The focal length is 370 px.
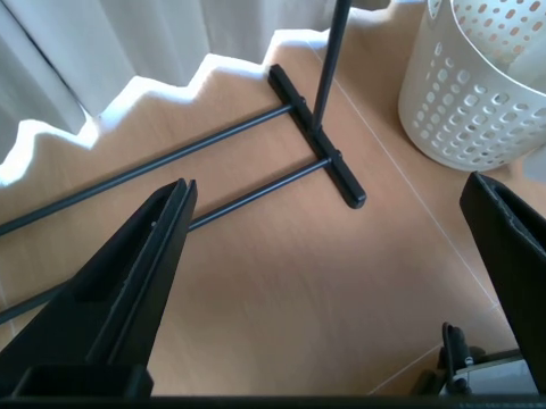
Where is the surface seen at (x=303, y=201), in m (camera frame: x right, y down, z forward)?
(0.067, -0.007, 0.827)

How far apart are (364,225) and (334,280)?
13.9 centimetres

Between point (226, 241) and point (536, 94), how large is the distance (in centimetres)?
61.2

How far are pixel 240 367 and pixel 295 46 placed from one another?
2.595 ft

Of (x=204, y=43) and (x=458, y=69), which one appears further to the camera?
(x=204, y=43)

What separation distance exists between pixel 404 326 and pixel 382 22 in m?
0.826

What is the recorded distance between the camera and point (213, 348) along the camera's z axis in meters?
0.711

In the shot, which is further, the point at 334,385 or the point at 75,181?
the point at 75,181

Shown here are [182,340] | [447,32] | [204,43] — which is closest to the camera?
[447,32]

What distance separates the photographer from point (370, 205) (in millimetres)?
827

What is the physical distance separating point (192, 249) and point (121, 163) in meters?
0.261

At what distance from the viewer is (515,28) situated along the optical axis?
2.726 feet

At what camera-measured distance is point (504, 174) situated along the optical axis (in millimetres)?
862

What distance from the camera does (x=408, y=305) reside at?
743mm

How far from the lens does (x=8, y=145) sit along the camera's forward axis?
0.816 meters

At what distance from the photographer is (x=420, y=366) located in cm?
69.9

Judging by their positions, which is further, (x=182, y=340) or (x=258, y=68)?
(x=258, y=68)

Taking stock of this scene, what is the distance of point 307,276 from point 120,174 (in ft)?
1.483

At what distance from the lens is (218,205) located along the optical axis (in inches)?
32.28

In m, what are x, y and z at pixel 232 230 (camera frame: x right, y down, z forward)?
(-0.084, 0.053, 0.802)

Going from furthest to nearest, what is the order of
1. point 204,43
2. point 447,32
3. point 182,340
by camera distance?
point 204,43 > point 182,340 > point 447,32

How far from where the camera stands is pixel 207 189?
32.49 inches

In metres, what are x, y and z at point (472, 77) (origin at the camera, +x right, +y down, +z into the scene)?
(0.334, -0.213, 0.604)
